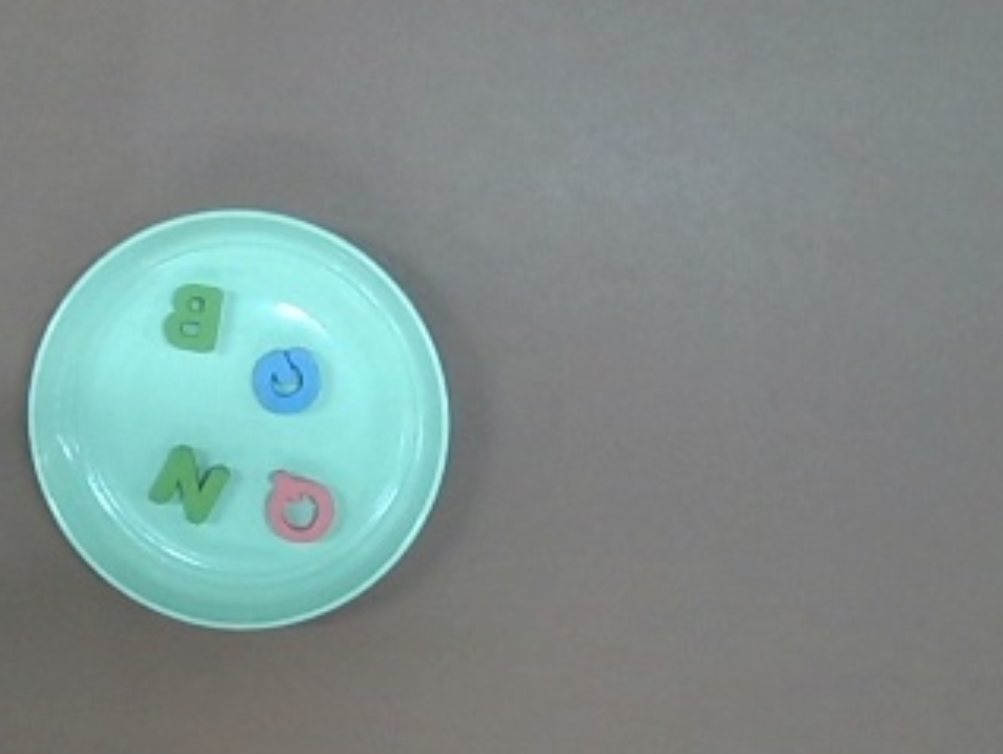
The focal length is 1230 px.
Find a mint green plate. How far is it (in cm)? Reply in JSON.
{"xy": [234, 399], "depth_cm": 59.4}
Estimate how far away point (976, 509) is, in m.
0.596
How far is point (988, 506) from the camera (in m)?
0.595
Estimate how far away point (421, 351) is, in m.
0.571
